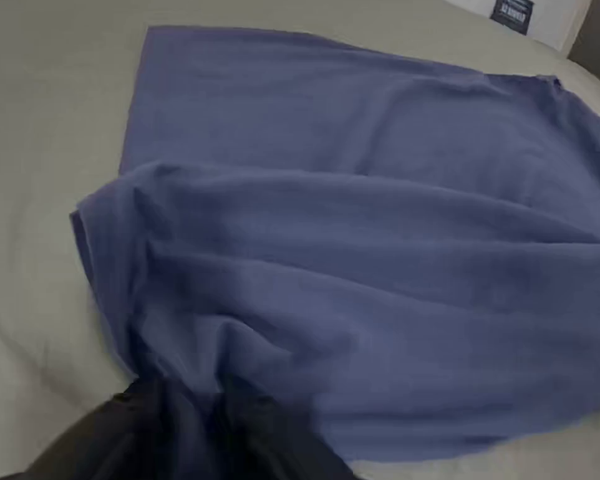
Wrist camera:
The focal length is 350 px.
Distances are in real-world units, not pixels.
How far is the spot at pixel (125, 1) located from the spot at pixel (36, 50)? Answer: About 15.4 cm.
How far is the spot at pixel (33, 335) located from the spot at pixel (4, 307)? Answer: About 2.0 cm.
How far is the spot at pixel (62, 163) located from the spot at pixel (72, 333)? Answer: About 9.9 cm.
